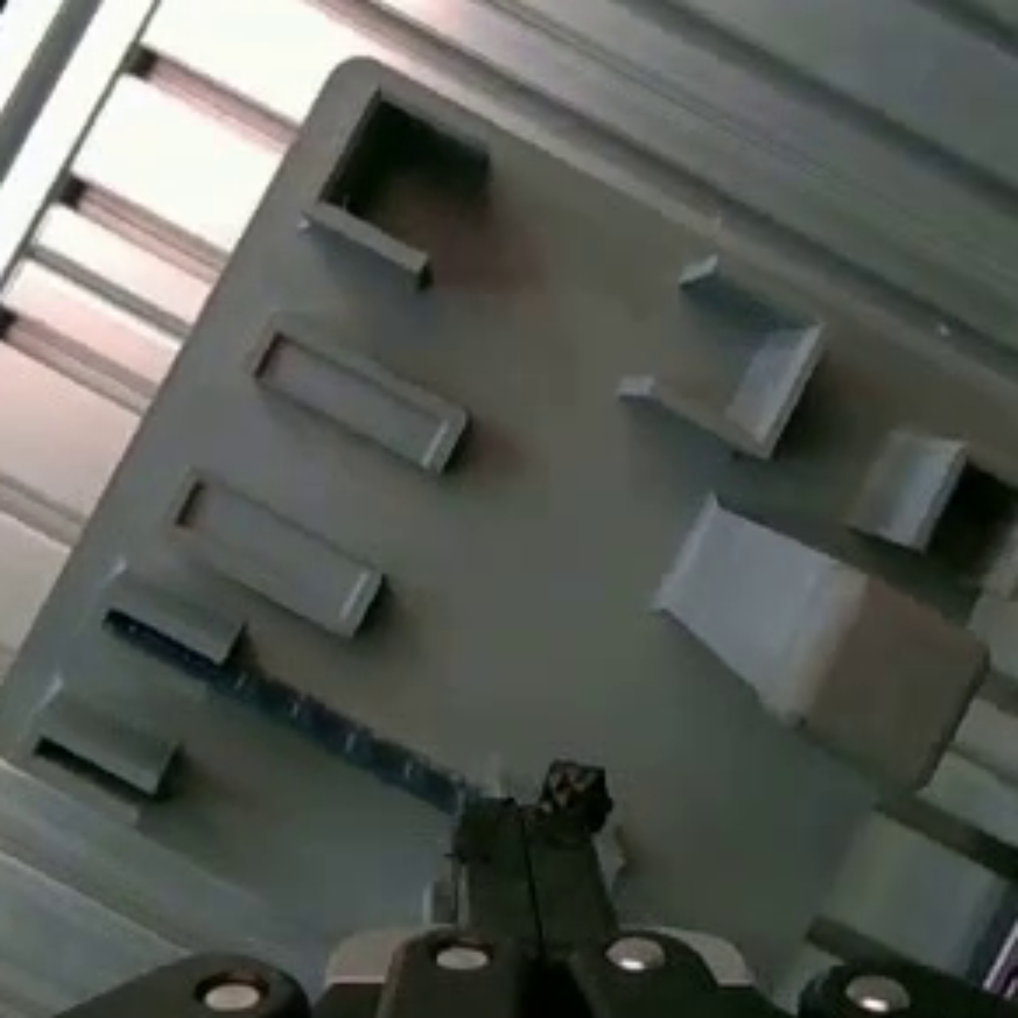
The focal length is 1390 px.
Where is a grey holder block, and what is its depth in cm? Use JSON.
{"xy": [837, 652], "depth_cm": 22.7}
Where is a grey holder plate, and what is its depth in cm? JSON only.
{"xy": [474, 379], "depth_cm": 36.6}
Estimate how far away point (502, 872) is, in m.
0.144
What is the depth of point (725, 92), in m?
0.377
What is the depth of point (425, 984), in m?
0.107
